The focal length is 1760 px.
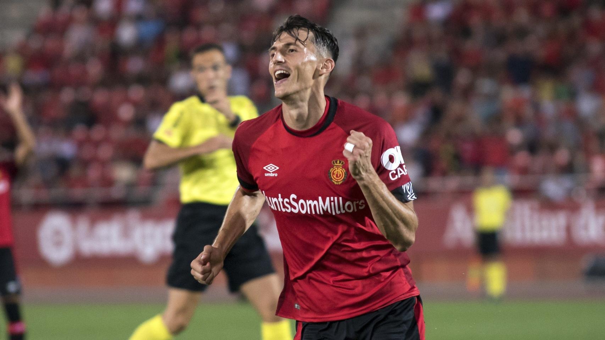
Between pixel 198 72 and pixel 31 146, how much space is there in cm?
401

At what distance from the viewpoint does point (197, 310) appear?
98.2 ft

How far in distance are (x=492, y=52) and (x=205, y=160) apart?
86.7ft

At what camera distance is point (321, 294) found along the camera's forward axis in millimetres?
8648

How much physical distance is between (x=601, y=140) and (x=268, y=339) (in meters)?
22.5

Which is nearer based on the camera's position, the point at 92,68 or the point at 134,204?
the point at 134,204

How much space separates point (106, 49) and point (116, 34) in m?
1.32

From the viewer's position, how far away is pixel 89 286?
1501 inches

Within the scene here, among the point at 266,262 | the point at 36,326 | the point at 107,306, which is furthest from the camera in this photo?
the point at 107,306

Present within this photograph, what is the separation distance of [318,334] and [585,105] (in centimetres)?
2829

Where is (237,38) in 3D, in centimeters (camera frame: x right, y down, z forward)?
(-168, -341, 4534)

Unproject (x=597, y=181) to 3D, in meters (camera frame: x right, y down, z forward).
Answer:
(5.59, 0.21, 33.28)

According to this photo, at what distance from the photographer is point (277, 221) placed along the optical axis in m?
9.05

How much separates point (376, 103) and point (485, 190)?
7.61 metres

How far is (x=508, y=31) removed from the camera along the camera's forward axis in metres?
39.7

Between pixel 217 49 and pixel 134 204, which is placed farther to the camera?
pixel 134 204

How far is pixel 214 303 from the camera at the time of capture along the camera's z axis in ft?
106

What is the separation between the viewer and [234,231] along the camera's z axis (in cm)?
940

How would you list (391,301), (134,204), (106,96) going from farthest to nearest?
(106,96) → (134,204) → (391,301)

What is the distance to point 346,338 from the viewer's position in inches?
336

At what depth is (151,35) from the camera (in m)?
47.6

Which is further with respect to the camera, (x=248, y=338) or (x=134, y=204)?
(x=134, y=204)

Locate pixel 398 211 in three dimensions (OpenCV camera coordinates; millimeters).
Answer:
(427, 185, 7848)
